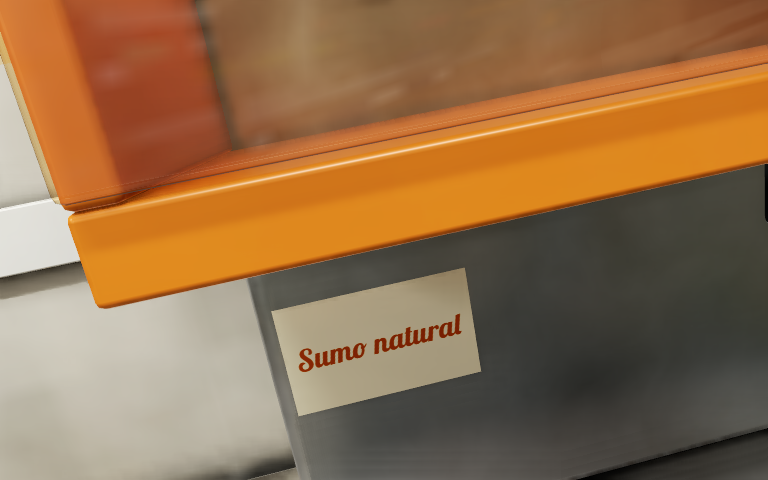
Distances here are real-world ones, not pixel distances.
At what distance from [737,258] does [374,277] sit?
202mm

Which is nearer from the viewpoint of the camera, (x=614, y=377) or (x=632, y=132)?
(x=632, y=132)

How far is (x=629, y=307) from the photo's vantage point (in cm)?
29.2

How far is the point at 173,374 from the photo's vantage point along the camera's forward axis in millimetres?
546

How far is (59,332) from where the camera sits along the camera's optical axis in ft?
1.71

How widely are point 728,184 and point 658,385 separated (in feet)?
0.39

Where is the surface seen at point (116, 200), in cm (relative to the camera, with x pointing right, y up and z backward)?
(-5.0, 0.7, -10.0)

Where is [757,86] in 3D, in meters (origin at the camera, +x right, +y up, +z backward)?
(0.078, 0.032, -0.112)

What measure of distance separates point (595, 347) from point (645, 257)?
56 millimetres

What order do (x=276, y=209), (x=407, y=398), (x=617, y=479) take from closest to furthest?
(x=276, y=209) → (x=407, y=398) → (x=617, y=479)

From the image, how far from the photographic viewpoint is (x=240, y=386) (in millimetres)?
559

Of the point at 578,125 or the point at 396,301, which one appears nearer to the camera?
the point at 578,125

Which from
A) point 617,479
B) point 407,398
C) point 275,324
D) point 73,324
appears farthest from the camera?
point 73,324

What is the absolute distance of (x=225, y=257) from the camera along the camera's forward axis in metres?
0.10

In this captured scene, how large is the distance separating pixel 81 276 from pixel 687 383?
51.1 cm

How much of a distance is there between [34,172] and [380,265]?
39.1 centimetres

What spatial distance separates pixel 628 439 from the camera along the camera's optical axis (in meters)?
0.31

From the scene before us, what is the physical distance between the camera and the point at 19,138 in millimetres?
476

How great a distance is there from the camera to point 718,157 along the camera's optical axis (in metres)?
0.11

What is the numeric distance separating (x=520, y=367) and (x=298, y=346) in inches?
4.76

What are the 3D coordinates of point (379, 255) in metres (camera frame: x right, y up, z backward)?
(-0.002, -0.008, -0.265)

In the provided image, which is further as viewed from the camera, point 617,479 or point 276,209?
point 617,479

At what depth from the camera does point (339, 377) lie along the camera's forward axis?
277 millimetres
